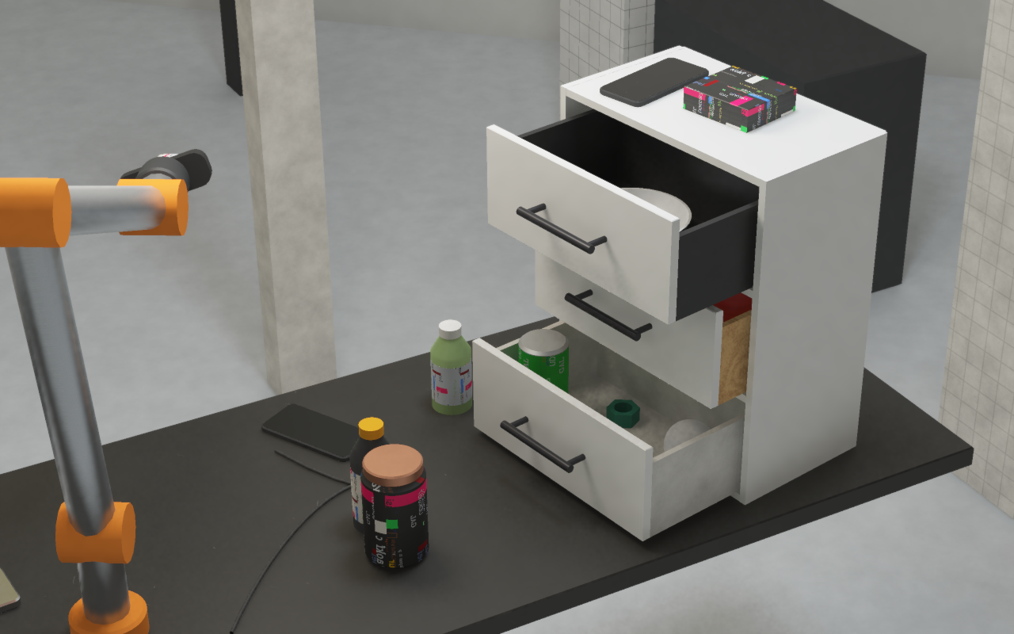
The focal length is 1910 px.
Check whether the distance from the camera to the bottle near (x=451, y=370) is below 500 cm. Yes
Who is nearer to the camera, the spot at (x=706, y=579) or the phone near (x=653, y=82)? The phone near (x=653, y=82)
The spot at (x=316, y=441) — depth? 251 cm
